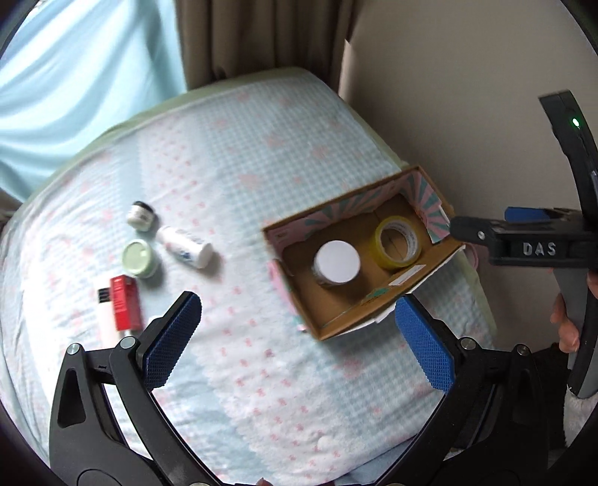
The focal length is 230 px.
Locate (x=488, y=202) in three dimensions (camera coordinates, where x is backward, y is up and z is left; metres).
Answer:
(-0.460, 0.073, -0.507)

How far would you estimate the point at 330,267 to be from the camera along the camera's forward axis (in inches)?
13.67

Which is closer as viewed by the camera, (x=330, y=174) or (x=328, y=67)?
(x=330, y=174)

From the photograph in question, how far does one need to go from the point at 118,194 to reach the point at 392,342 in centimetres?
67.0

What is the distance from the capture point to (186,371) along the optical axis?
0.314 meters

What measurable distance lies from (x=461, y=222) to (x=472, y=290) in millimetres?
367

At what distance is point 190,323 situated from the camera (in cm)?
9.9

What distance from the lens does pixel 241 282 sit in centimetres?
38.6

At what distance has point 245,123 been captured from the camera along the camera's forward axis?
52.4 cm

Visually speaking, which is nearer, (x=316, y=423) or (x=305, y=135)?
(x=316, y=423)

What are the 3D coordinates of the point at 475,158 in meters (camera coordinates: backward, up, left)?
(-0.452, 0.186, -0.460)

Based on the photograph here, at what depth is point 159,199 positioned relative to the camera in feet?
1.411

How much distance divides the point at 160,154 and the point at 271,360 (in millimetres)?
519

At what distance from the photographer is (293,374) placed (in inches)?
12.95

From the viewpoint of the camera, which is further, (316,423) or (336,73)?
(336,73)

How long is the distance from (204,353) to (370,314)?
0.282 m

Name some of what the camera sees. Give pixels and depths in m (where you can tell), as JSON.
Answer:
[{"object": "small black-capped jar", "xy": [139, 214], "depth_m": 0.370}, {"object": "yellow tape roll", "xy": [398, 243], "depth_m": 0.427}, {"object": "open cardboard box", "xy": [378, 310], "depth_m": 0.293}, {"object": "green-lidded jar", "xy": [138, 257], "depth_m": 0.347}, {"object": "white bottle", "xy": [185, 246], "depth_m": 0.358}, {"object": "white stick", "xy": [104, 318]}]

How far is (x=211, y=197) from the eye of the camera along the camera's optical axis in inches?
17.29
